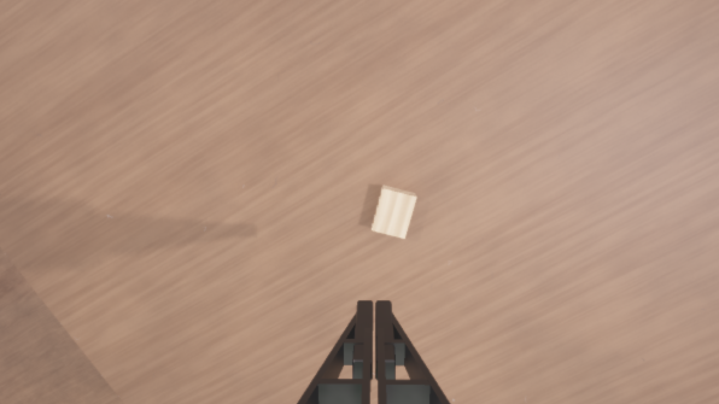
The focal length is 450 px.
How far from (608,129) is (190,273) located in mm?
266

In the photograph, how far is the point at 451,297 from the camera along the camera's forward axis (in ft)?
0.919

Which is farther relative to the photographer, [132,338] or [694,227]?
[132,338]

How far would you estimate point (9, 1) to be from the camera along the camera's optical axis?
0.254m

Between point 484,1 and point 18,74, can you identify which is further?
point 18,74

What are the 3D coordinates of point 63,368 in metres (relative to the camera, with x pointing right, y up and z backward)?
(-0.882, -0.496, -1.344)

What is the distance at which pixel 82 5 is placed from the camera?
25.2cm

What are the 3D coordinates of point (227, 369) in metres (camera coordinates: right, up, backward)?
(-0.088, -0.112, -0.300)

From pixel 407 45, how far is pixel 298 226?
123 mm

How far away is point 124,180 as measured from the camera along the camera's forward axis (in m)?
0.274

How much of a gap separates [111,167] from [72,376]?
1.399 m

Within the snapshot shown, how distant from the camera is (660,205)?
261mm

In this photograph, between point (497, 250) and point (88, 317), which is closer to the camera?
point (497, 250)

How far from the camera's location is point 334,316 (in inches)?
11.30

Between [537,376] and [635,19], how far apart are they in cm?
22.1

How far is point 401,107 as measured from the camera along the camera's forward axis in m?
0.256

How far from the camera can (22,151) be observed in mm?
273
